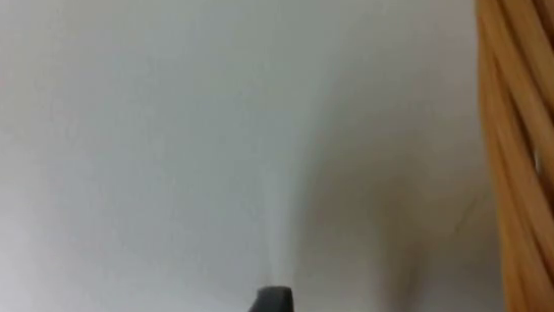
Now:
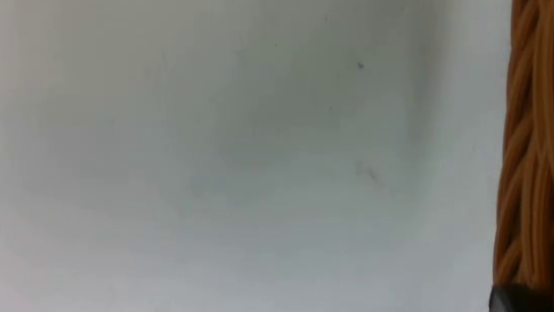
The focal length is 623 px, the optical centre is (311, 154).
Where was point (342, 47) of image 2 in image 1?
out of view
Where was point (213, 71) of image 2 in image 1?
out of view
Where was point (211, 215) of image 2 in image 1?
out of view
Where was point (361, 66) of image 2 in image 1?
out of view
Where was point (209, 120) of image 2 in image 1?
out of view
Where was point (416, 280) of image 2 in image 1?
out of view
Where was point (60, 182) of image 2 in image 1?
out of view
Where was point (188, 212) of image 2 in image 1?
out of view
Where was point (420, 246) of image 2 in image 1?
out of view
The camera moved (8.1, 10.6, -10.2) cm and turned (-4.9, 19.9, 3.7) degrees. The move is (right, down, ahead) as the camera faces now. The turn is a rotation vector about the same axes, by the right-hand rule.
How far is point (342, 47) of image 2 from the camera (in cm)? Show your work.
In image 1: out of view, so can't triangulate
Depth ≈ 31.7 cm
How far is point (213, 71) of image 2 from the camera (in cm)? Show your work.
In image 1: out of view, so can't triangulate
Depth ≈ 28.7 cm
